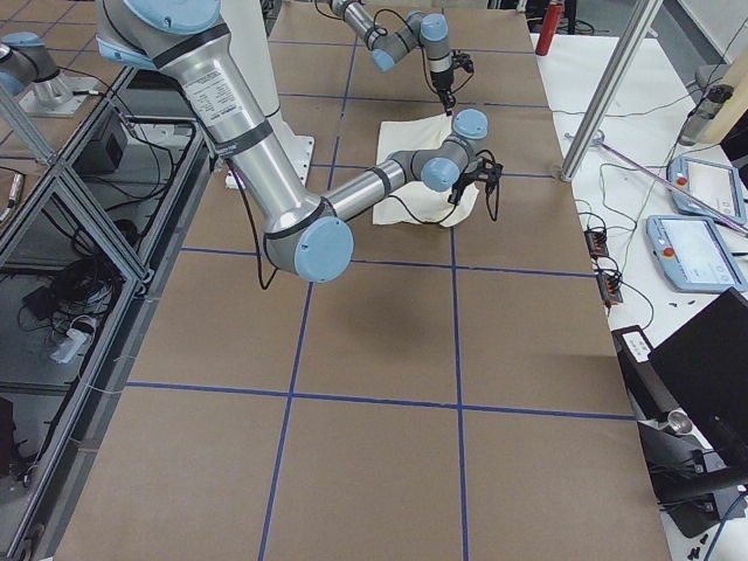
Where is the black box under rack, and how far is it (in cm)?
(102, 154), 240.7 cm
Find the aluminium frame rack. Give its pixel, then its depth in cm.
(111, 179), 245.3 cm
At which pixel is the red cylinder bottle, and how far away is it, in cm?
(553, 18), 196.3 cm
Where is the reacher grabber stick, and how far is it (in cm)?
(600, 140), 168.7 cm
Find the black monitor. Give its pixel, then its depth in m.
(699, 375), 0.882 m
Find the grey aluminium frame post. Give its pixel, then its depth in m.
(604, 101), 1.186 m
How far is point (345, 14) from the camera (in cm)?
147.6
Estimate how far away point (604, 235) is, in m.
1.368
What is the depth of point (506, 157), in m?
1.513
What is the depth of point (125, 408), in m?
1.000
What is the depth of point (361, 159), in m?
1.501
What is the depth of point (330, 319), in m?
1.135
